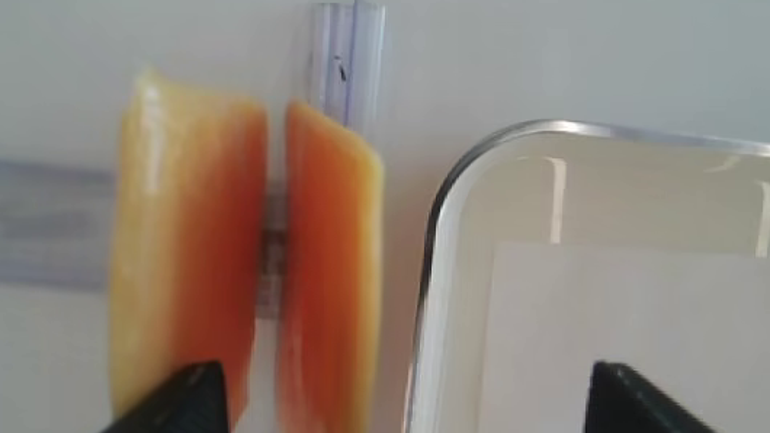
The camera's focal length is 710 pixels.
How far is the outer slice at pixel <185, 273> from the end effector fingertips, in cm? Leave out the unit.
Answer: 4.2
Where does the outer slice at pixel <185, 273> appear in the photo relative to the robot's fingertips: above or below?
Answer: above
